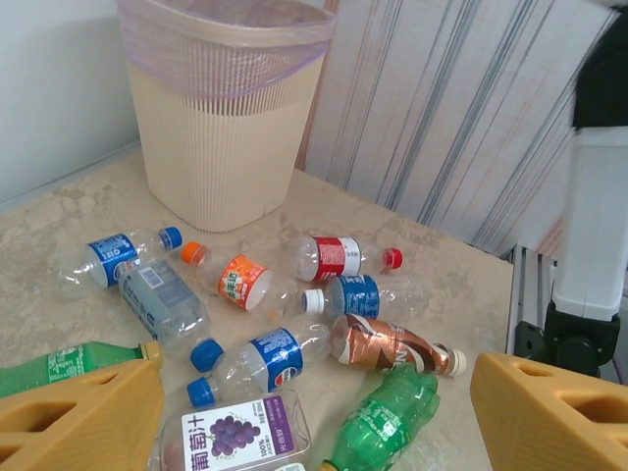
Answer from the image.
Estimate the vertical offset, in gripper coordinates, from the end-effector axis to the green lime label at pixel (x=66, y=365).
down by 17.9 cm
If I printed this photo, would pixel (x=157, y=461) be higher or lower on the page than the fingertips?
lower
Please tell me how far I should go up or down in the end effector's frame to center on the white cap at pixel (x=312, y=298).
down by 20.6 cm
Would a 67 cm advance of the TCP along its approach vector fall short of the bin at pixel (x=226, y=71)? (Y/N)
N
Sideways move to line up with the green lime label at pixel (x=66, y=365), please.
left by 21.6 cm
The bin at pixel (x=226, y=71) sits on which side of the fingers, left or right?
left
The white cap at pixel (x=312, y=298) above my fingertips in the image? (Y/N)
Y
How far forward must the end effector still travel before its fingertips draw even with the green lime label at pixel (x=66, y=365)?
17.7 cm
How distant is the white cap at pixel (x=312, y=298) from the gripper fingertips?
37.8 cm
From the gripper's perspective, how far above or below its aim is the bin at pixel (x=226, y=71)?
up by 4.8 cm
